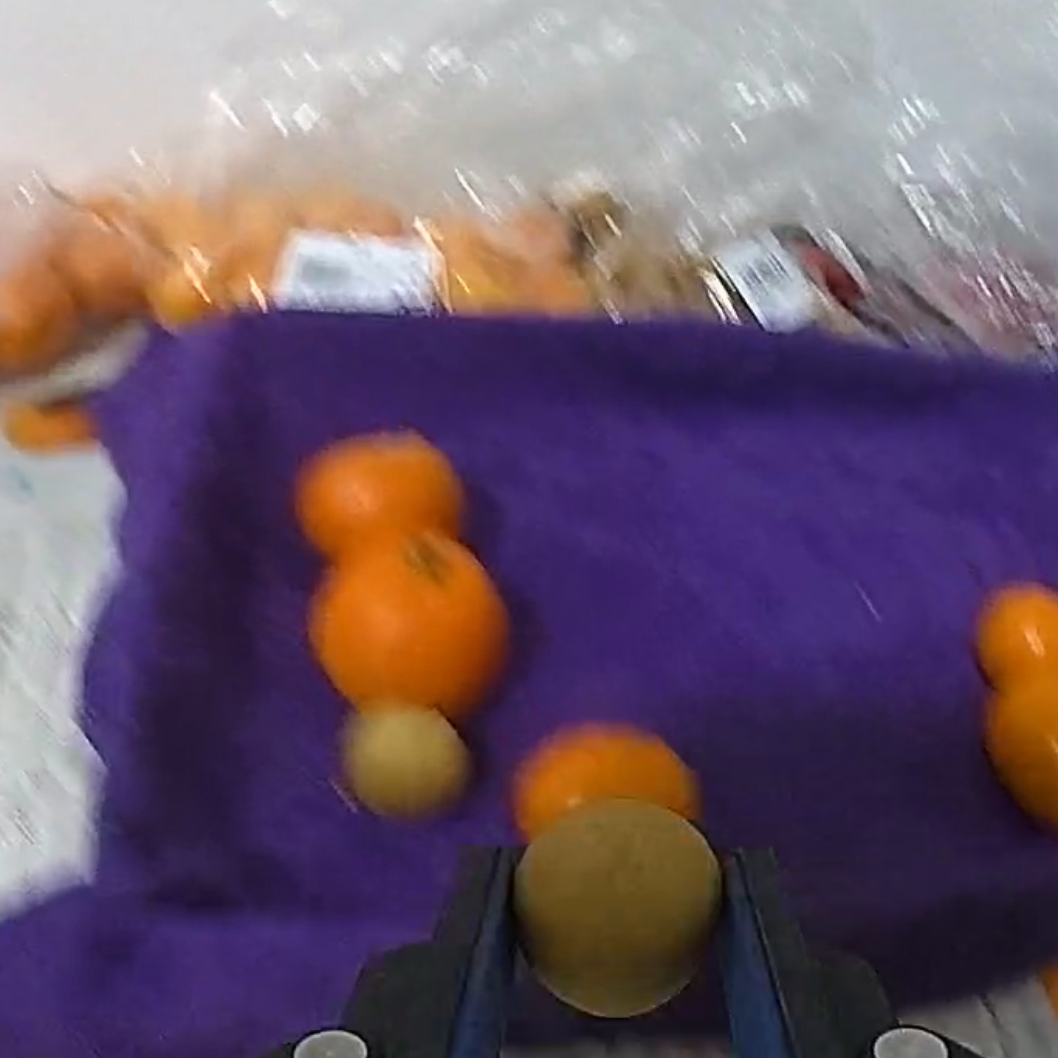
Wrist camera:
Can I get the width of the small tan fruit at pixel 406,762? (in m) ~0.026 m
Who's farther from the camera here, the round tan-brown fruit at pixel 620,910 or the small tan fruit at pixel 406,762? the small tan fruit
